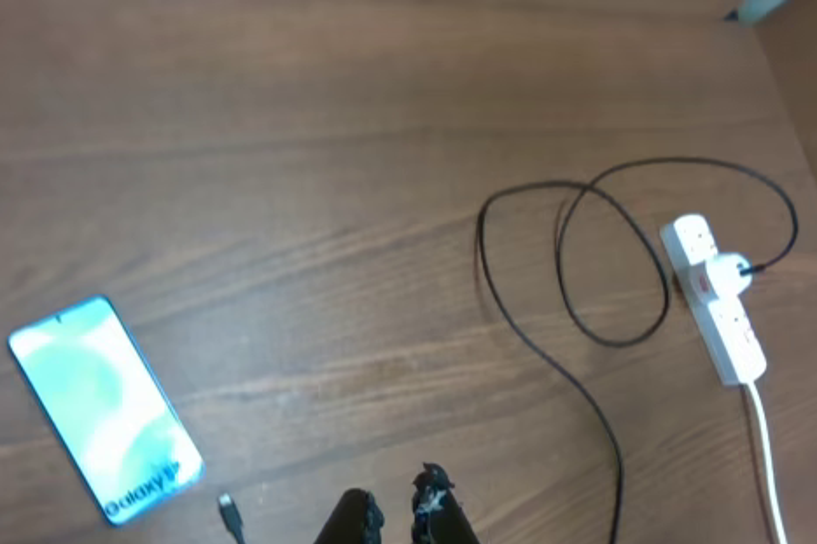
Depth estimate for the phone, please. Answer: Approximately 412 millimetres.
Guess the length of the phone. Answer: About 156 millimetres.
